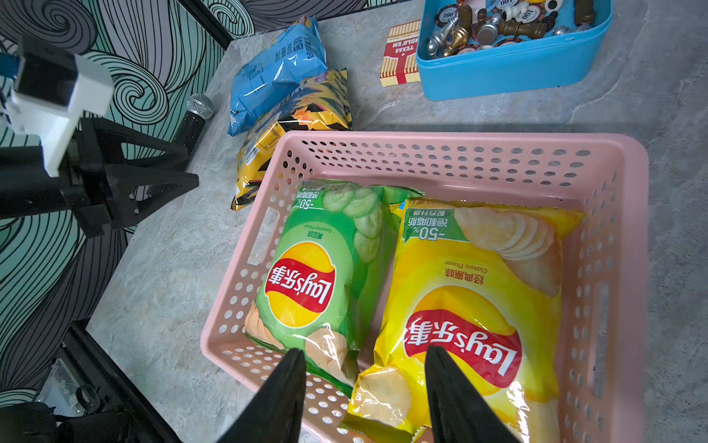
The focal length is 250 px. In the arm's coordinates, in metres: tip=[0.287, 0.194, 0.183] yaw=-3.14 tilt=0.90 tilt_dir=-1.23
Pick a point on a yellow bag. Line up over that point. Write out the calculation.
Yellow bag: at (475, 292)
Spot straight below the gripper: (417, 341)
Error right in the picture ~ 0.045 m
Error up in the picture ~ 0.032 m
Picture right, in the arm's axes = (cos(yaw), sin(yaw)) = (cos(-3.14), sin(-3.14)) = (-1.000, -0.002)
Picture up, in the arm's axes = (-sin(yaw), cos(yaw)) = (0.002, -1.000)
Move = error right * picture right + error up * picture up = 0.045 * (-1.000, -0.002) + 0.032 * (0.002, -1.000) = (-0.045, -0.032) m
New position = tip + move = (0.287, 0.194) + (-0.045, -0.032) = (0.242, 0.162) m
Distance to move = sqrt((-0.045)**2 + (-0.032)**2) = 0.055 m
Lined up before the move (within 0.02 m)? 0.055 >= 0.02, so no
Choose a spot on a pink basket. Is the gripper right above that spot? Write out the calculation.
Pink basket: at (579, 171)
Spot straight below the gripper: (417, 341)
Error right in the picture ~ 0.138 m
Error up in the picture ~ 0.124 m
Picture right, in the arm's axes = (cos(yaw), sin(yaw)) = (cos(-3.14), sin(-3.14)) = (-1.000, -0.002)
Picture up, in the arm's axes = (-sin(yaw), cos(yaw)) = (0.002, -1.000)
Move = error right * picture right + error up * picture up = 0.138 * (-1.000, -0.002) + 0.124 * (0.002, -1.000) = (-0.138, -0.124) m
New position = tip + move = (0.287, 0.194) + (-0.138, -0.124) = (0.149, 0.070) m
Distance to move = sqrt((-0.138)**2 + (-0.124)**2) = 0.186 m
Lined up (within 0.02 m)? 0.186 >= 0.02, so no
